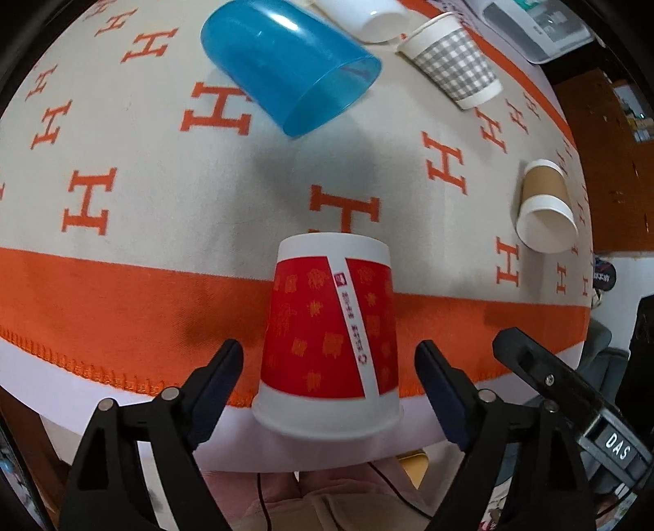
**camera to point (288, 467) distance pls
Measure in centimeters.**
around 14.0 cm

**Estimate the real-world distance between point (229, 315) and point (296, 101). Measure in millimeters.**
around 112 mm

